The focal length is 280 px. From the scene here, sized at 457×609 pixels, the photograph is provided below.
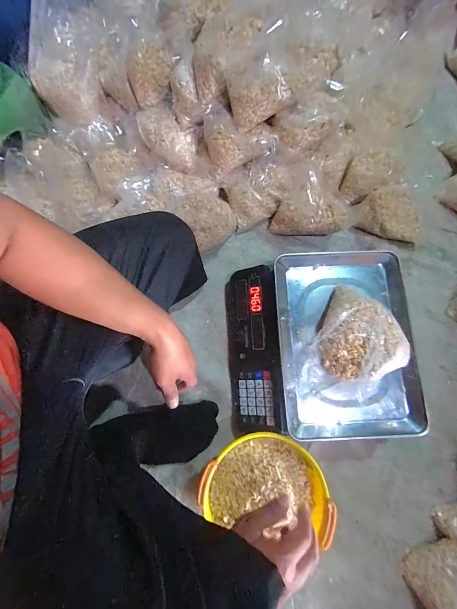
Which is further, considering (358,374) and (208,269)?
(208,269)

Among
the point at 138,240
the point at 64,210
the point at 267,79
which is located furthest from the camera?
the point at 64,210

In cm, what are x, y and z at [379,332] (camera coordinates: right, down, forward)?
(24.6, 4.6, 45.5)

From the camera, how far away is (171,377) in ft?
1.45

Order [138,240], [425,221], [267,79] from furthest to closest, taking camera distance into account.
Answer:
1. [425,221]
2. [267,79]
3. [138,240]

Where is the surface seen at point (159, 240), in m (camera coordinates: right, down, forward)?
(-0.115, -0.107, 0.466)

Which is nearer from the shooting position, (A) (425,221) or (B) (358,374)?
(B) (358,374)

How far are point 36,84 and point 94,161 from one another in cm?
17.9

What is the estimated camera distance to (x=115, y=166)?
59.8cm

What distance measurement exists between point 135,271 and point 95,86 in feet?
1.48

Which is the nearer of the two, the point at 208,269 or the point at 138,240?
the point at 138,240

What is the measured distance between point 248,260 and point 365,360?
32.6cm

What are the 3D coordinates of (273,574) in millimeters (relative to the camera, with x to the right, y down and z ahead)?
(37, 222, 229)

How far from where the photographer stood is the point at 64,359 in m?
0.35

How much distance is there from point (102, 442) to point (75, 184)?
0.54 meters

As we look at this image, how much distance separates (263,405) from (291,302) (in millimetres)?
201

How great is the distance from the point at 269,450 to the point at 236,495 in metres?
0.09

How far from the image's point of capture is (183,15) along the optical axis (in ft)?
1.85

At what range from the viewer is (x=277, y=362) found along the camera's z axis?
51.9 centimetres

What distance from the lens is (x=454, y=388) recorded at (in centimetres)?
60.2

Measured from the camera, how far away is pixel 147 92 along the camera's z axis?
0.57 m

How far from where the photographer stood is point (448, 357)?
0.62 meters

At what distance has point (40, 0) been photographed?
0.52 meters
